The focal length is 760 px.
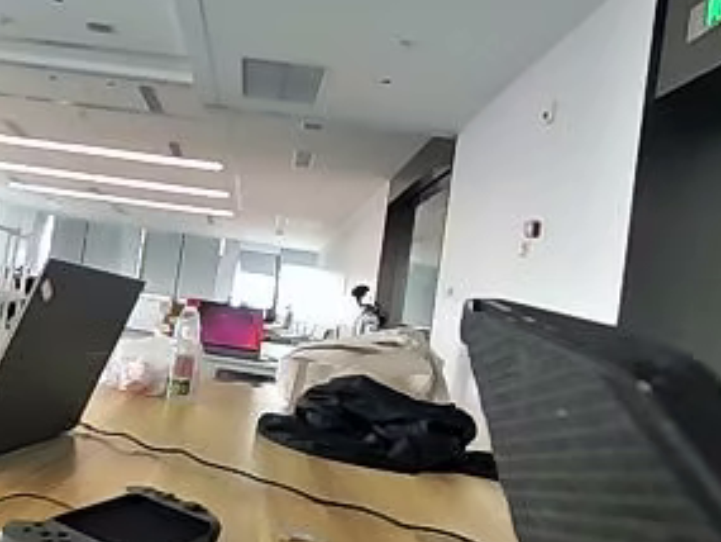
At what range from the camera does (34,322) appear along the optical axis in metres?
0.738

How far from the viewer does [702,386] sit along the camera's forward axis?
7.2 cm

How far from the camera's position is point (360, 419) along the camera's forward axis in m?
1.336

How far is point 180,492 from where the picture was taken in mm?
802

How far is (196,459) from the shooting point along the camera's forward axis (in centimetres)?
97.3

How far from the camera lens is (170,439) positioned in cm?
108.5

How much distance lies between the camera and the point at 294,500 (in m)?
0.869
